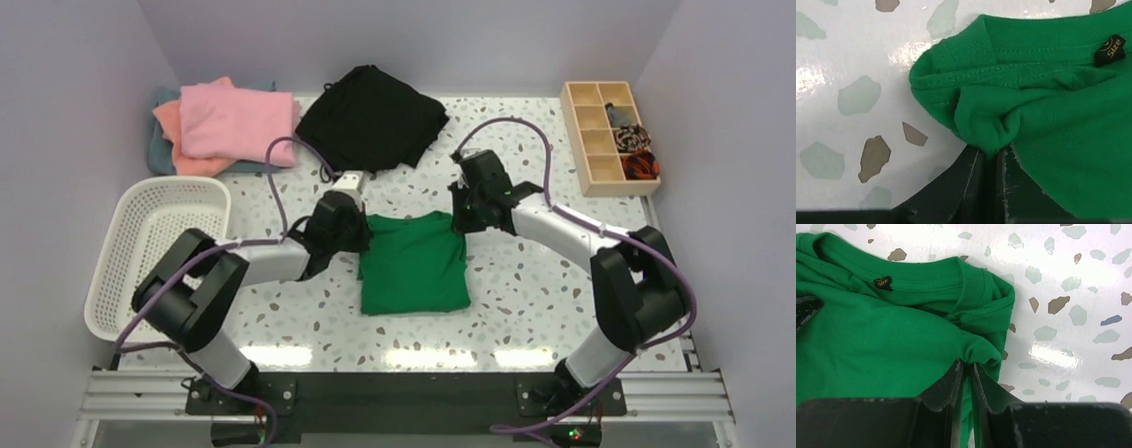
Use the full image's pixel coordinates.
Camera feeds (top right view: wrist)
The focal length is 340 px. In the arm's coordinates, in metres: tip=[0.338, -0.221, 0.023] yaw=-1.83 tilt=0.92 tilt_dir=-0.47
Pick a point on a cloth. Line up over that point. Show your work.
Cloth: at (990, 125)
Going straight down, the gripper lands at: (992, 147)
Error right in the picture ≈ -0.003 m
Error up in the picture ≈ 0.011 m
Picture right, in the arm's axes = (cos(yaw), sin(yaw)) = (cos(-1.83), sin(-1.83)) = (-0.256, -0.967)
Picture up, in the arm's axes = (-sin(yaw), cos(yaw)) = (0.967, -0.256)
Move = error right × picture right + error up × picture up = -0.003 × (-0.256, -0.967) + 0.011 × (0.967, -0.256) = (0.011, 0.000) m
Goal = tip + move = (0.338, -0.221) + (0.011, 0.000) = (0.349, -0.221) m
Distance to move = √(0.011² + 0.000²) = 0.011 m
Lined up before the move (within 0.02 m)? 0.011 < 0.02, so yes
